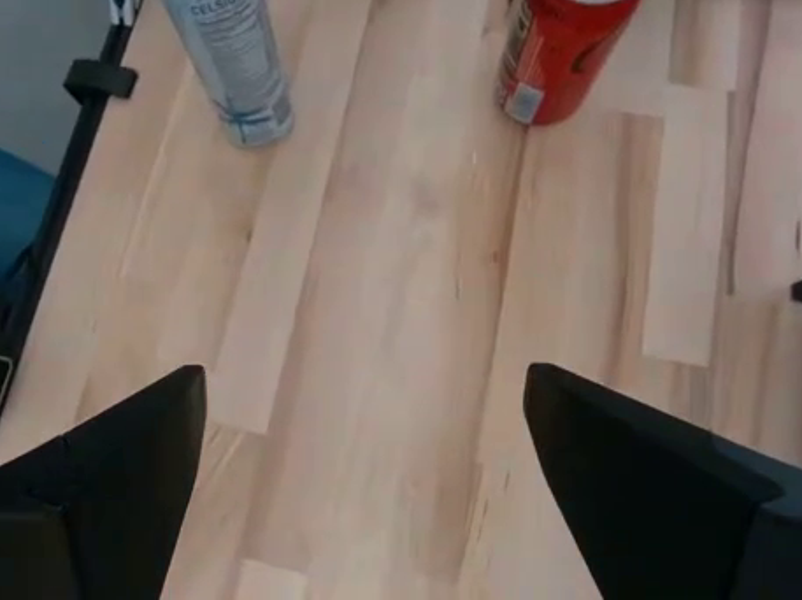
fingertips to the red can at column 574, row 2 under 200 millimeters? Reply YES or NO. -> NO
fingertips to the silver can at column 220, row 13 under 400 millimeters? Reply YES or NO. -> YES
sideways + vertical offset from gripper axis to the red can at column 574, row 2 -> 128 millimeters right / 93 millimeters up
